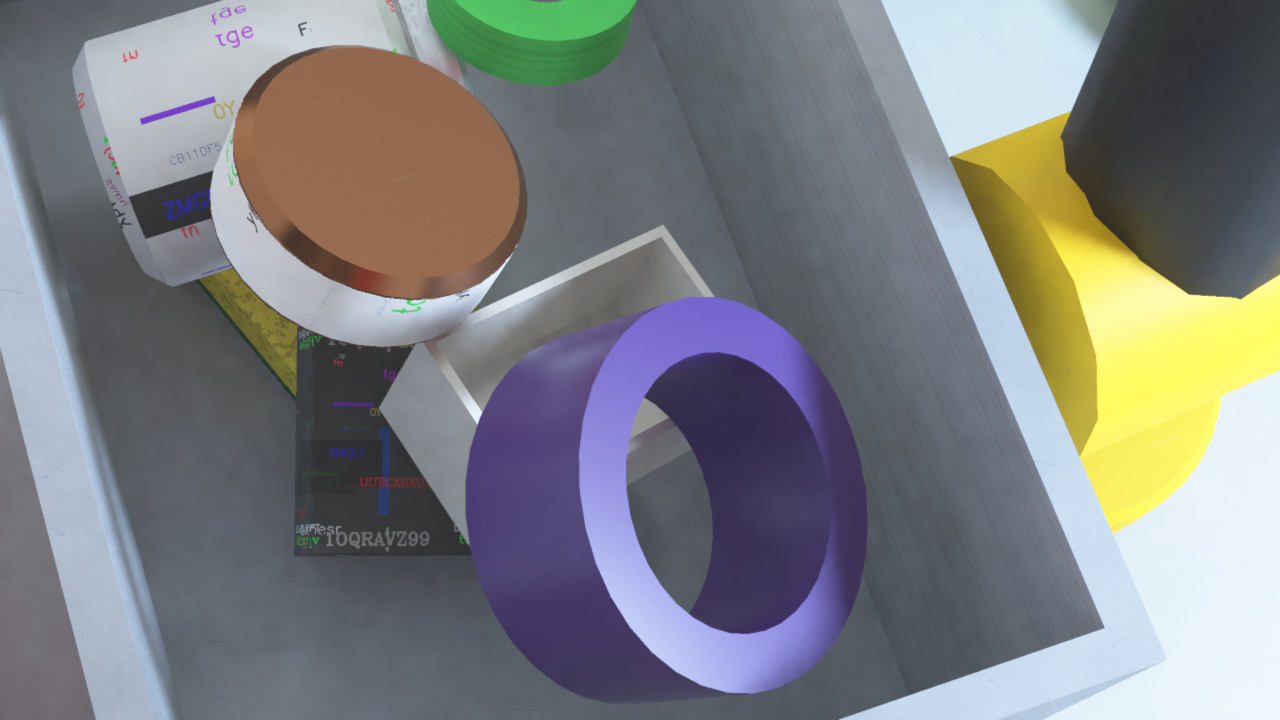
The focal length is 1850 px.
Q: Tell me the distance from the viewpoint to the can @ x=367, y=196. Roughly is fine.
A: ~501 mm
Q: Tell me the distance from the viewpoint to the point at x=379, y=603. Roughly is fine.
A: ~624 mm
Q: Tell me the distance from the viewpoint to the point at x=169, y=179. Roughly is fine.
A: ~551 mm
Q: Tell me the distance from the viewpoint to the point at x=241, y=665. Roughly is fine.
A: ~610 mm
Q: Tell me the distance from the viewpoint to the point at x=69, y=33. Roughly is fine.
A: ~681 mm
